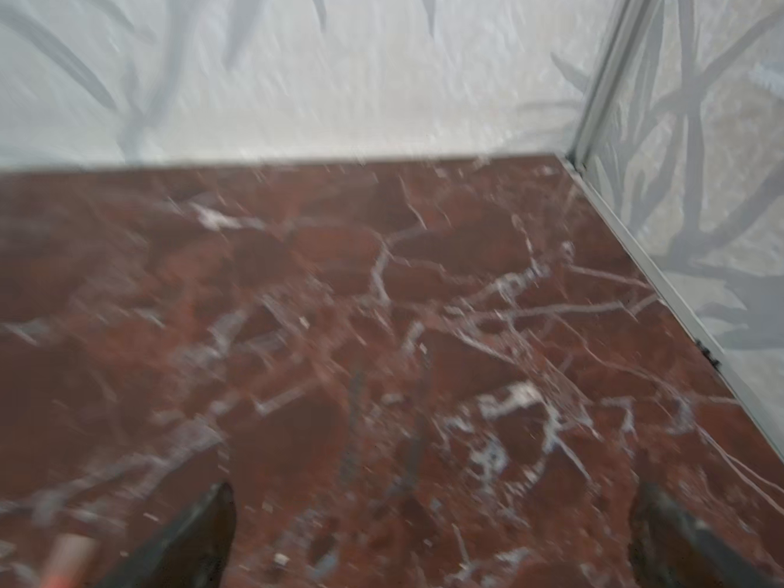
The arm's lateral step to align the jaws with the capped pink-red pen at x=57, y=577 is 188 millimetres to the left.
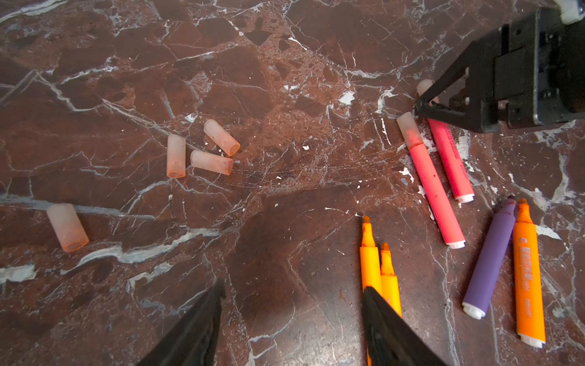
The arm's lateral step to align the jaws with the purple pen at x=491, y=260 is 183 millimetres to the right.
